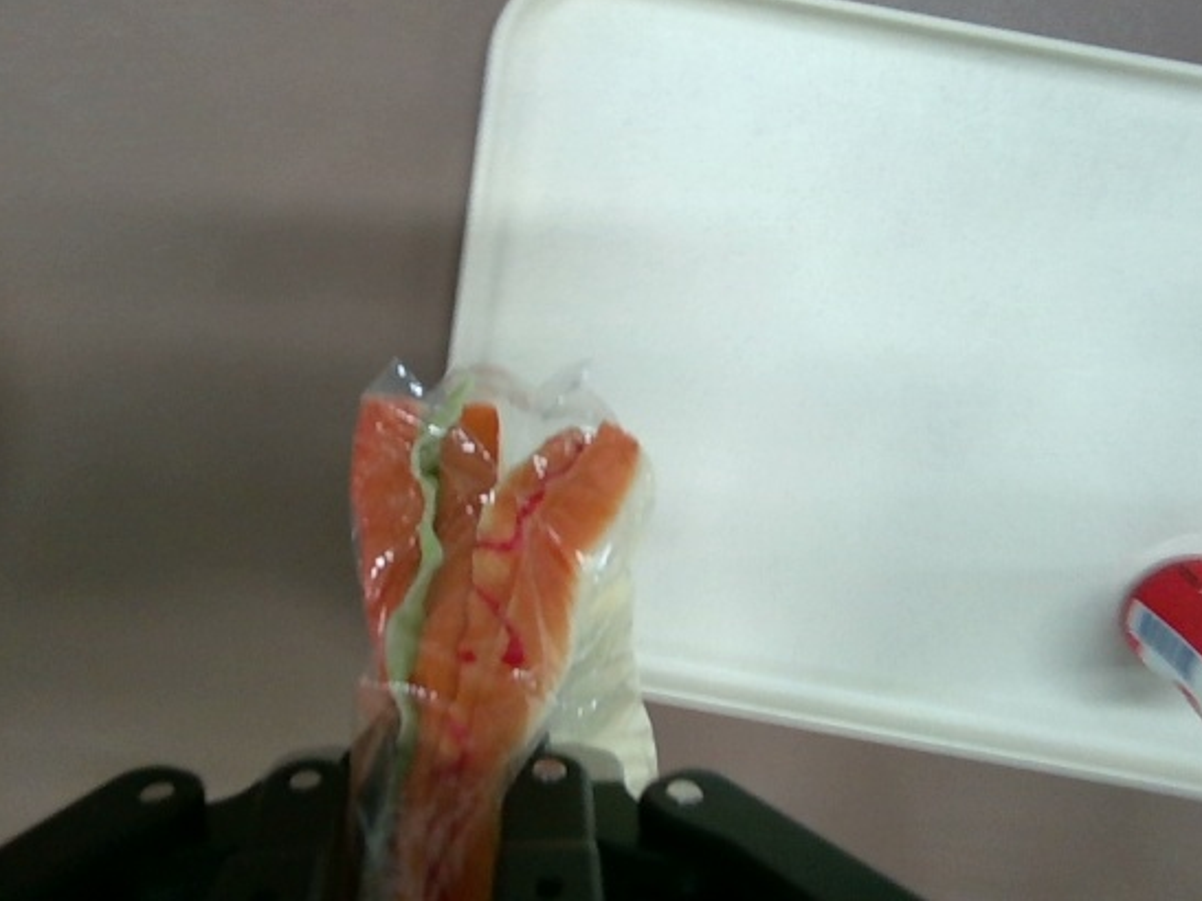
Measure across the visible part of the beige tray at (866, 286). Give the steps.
Actual size ≈ 27.3 cm
Opposite edges: (823, 730), (951, 23)
Apparent size = √((951 - 823)² + (730 - 23)²) = 718 px
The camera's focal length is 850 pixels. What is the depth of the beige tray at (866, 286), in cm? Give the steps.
Distance = focal length · actual size / apparent size = 850 · 27.3 / 718 = 32.3 cm
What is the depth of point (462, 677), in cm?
13.0
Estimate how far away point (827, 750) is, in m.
0.355
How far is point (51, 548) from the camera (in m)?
0.348
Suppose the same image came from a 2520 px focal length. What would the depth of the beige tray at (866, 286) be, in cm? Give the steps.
Distance = focal length · actual size / apparent size = 2520 · 27.3 / 718 = 95.8 cm
